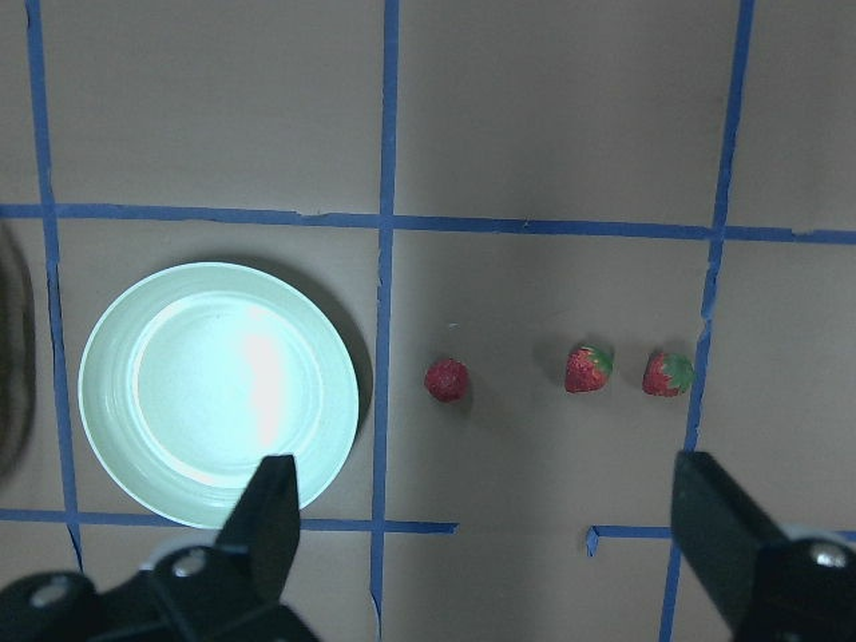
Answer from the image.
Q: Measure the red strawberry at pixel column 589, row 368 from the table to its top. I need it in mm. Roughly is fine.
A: 30 mm
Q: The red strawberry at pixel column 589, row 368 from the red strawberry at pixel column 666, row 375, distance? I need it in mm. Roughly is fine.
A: 57 mm
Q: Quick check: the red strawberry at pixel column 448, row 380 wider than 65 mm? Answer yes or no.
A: no
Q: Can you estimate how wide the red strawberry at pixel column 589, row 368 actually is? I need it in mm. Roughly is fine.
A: 31 mm
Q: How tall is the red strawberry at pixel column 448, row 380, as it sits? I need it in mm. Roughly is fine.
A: 26 mm
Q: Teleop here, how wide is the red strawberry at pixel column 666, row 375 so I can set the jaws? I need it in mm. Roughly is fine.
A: 32 mm
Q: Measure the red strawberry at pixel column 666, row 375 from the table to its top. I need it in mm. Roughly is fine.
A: 26 mm
